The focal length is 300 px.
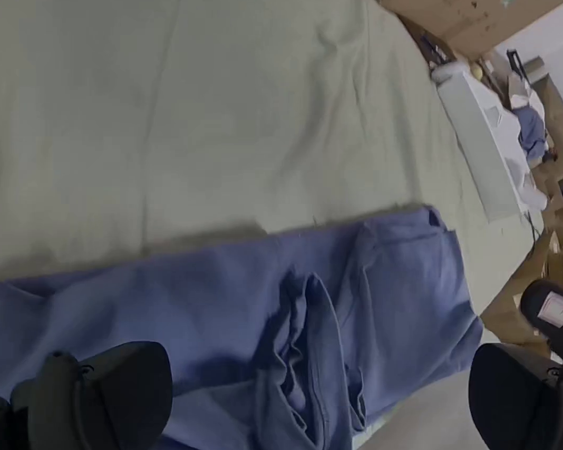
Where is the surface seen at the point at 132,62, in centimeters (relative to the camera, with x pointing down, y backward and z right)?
(-12.4, -19.8, -12.2)

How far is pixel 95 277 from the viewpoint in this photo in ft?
0.497

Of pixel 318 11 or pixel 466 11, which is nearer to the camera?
pixel 318 11

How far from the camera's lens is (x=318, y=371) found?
176 mm

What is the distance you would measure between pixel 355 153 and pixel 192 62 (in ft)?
0.590

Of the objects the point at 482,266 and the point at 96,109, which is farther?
the point at 482,266

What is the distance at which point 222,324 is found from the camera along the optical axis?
170mm

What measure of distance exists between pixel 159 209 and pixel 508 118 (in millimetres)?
630

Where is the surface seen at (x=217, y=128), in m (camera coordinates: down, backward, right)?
(-0.074, -0.222, -0.051)

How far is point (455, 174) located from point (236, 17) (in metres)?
0.378

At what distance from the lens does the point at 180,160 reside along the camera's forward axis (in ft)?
0.660

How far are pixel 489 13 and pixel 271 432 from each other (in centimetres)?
94.7

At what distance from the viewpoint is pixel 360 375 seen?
19.8cm

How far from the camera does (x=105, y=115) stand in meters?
0.180

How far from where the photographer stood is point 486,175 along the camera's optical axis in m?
0.429

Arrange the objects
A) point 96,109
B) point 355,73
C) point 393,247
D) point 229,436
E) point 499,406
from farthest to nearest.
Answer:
1. point 355,73
2. point 393,247
3. point 96,109
4. point 229,436
5. point 499,406

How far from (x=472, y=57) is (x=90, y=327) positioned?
1109 millimetres

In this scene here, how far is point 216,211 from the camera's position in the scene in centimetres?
20.5

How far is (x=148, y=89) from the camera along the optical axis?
0.658 ft

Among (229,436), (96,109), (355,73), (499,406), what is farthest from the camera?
(355,73)

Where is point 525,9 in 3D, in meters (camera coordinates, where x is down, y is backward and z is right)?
(-0.603, -0.487, 0.661)

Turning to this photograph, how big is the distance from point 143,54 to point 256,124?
11.5 cm
